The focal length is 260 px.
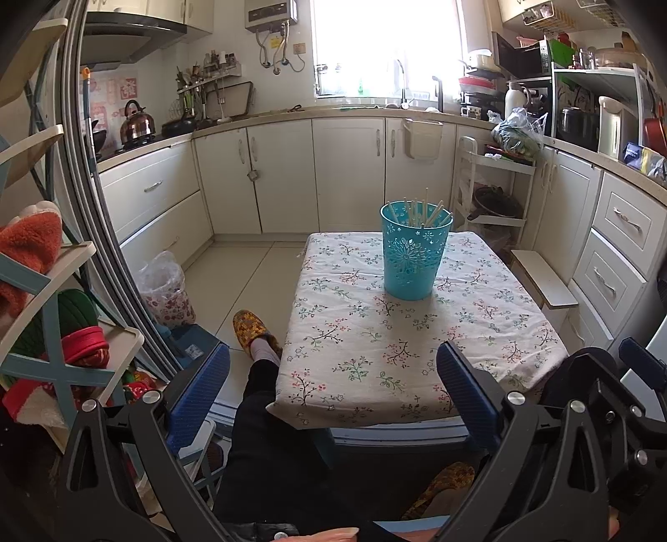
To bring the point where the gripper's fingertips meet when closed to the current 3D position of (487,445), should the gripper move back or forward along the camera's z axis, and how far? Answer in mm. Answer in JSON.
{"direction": "back", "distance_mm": 76}

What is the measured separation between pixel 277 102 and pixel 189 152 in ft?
2.398

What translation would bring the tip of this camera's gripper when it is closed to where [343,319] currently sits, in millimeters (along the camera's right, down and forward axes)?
(19, 48, 312)

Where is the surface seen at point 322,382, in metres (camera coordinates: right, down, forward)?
(-0.013, 0.153, 0.332)

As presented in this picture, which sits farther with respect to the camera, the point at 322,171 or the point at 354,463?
the point at 322,171

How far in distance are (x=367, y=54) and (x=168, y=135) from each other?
143.2cm

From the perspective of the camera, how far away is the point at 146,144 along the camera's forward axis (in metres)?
1.015

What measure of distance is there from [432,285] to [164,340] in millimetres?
751

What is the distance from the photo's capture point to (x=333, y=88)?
1.463m

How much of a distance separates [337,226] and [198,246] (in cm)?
87.0

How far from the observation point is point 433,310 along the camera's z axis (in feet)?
1.461

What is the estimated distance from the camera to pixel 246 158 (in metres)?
1.275

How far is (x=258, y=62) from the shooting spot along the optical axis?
1.324 metres

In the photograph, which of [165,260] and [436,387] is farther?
[165,260]

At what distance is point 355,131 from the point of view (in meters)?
1.140

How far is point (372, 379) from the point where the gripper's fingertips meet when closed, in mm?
240

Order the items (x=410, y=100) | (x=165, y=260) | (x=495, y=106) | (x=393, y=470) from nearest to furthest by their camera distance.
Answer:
1. (x=393, y=470)
2. (x=165, y=260)
3. (x=495, y=106)
4. (x=410, y=100)

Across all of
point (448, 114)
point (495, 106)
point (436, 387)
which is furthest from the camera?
point (495, 106)

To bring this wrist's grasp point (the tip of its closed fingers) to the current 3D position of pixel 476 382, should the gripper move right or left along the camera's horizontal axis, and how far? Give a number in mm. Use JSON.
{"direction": "right", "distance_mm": 51}

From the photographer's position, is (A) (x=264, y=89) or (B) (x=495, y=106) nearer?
(B) (x=495, y=106)

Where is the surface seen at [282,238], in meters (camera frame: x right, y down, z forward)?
(-0.309, -0.203, 1.554)

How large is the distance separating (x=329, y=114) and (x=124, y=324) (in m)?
1.219

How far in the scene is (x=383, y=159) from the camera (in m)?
1.198

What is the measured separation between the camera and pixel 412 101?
1364 mm

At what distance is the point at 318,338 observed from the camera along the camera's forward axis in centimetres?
40.4

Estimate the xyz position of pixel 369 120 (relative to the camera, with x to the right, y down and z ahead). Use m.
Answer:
(0.185, -0.743, 1.096)

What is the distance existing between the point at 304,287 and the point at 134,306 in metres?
0.423
